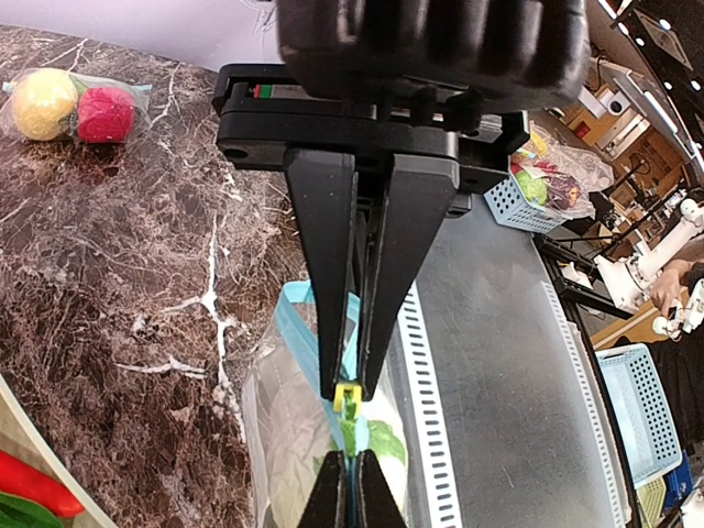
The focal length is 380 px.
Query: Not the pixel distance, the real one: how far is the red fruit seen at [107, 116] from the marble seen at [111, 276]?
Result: About 17.0 cm.
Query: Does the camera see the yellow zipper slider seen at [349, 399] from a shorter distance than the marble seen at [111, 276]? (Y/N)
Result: Y.
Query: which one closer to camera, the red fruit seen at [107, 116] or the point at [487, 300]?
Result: The red fruit seen at [107, 116].
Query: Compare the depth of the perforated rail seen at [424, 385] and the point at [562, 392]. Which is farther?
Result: The point at [562, 392].
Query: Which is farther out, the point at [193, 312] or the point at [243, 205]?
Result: The point at [243, 205].
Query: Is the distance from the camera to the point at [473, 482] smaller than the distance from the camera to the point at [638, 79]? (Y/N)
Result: Y.
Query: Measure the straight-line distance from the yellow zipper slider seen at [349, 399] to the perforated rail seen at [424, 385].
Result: About 28.2 cm.
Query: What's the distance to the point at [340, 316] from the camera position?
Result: About 11.0 cm.
